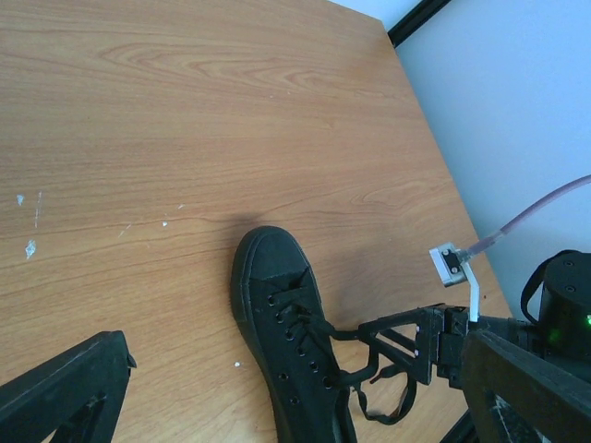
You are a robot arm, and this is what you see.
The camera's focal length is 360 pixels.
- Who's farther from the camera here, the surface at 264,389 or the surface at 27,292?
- the surface at 264,389
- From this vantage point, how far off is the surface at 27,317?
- 242 millimetres
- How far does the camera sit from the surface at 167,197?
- 335 millimetres
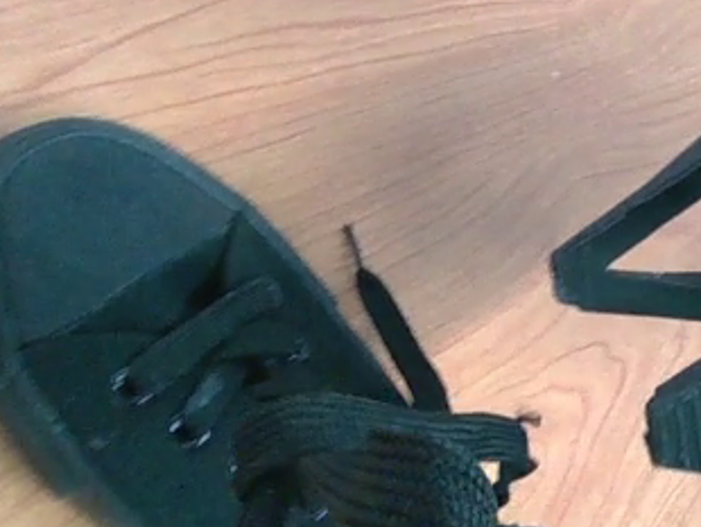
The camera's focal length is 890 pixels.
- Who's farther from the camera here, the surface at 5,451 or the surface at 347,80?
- the surface at 347,80
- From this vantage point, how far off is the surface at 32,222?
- 217 millimetres
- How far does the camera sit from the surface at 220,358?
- 218 millimetres
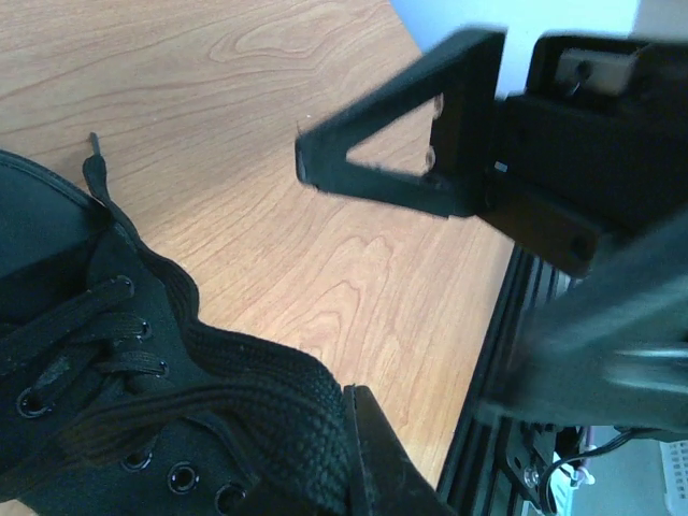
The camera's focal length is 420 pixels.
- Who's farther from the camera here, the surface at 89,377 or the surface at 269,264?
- the surface at 269,264
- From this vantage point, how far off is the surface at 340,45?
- 390 millimetres
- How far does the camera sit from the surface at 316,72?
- 350 millimetres
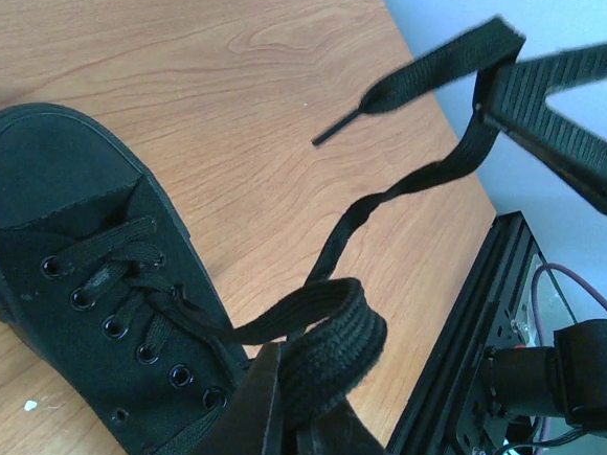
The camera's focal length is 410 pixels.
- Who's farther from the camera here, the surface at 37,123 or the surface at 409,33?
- the surface at 409,33
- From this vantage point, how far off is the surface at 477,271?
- 496 millimetres
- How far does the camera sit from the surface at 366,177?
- 392 millimetres
